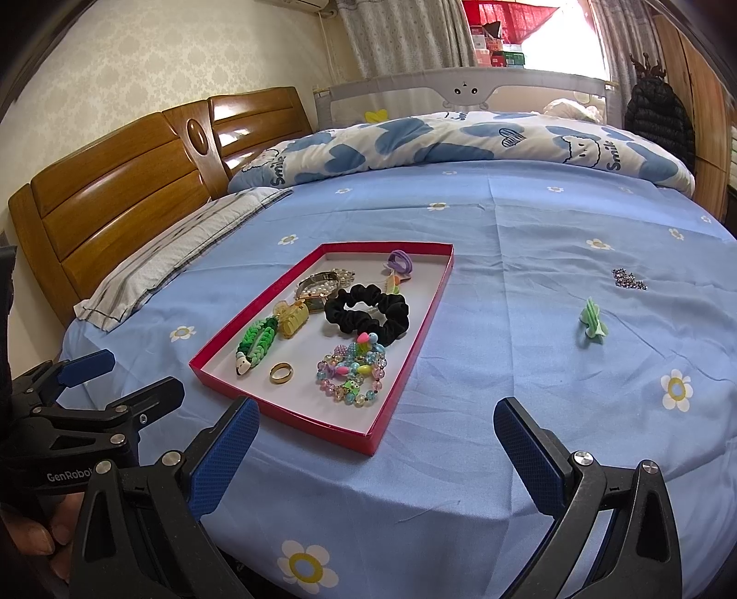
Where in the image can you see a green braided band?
(256, 341)

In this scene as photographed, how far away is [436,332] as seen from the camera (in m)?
0.270

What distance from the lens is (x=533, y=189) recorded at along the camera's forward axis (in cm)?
56.7

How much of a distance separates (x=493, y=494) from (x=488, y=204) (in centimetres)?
53.2

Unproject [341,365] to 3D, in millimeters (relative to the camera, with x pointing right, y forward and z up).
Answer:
(-29, 243, -43)

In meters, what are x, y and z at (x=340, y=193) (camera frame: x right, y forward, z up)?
(-0.098, 0.757, 0.353)

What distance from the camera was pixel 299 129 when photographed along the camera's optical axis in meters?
1.475

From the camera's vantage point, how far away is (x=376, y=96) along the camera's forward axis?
1.356 metres

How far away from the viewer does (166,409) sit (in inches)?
4.50

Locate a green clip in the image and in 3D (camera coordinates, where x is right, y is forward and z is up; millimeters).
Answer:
[593, 321], at (211, 215, -5)

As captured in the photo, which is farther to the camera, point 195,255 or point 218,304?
point 195,255

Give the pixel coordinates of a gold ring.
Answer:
(281,371)

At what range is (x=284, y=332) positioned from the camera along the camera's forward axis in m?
0.302

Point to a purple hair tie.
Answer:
(398, 261)

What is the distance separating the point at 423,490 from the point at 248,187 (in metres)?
1.147

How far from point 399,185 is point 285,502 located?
2.456 feet

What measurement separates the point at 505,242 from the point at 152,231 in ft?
3.667

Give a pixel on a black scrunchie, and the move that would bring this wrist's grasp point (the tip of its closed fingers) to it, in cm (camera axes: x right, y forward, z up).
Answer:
[367,314], offset (-0.8, 14.7, 3.8)

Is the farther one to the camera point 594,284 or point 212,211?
point 212,211

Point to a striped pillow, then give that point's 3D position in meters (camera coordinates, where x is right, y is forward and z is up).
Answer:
(175,257), at (-0.501, 0.575, 0.148)

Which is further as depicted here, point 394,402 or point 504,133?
point 504,133

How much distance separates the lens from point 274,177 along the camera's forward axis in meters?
0.946

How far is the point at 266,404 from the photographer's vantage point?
0.640ft
